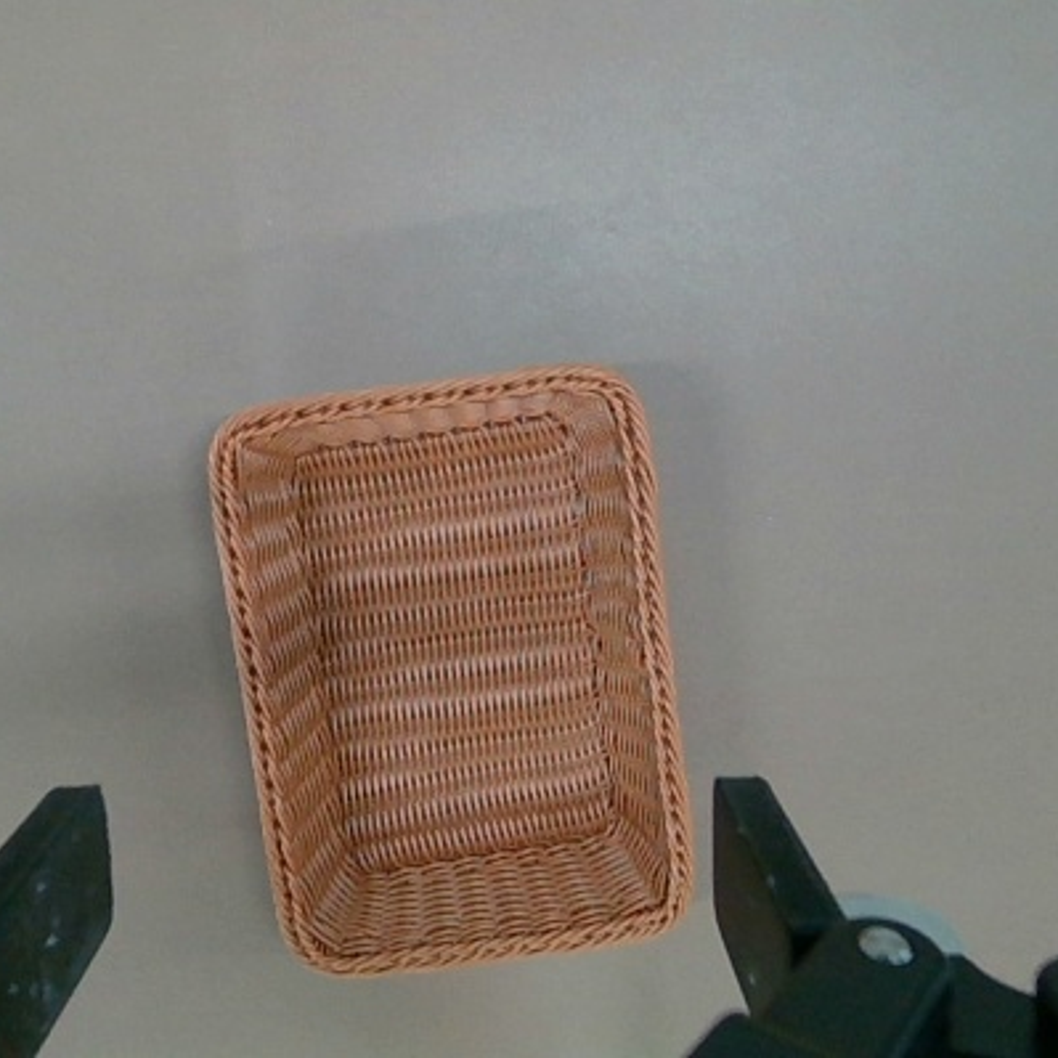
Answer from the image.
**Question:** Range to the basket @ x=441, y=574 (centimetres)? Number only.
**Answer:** 62.2

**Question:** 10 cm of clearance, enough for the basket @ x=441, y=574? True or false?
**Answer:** False.

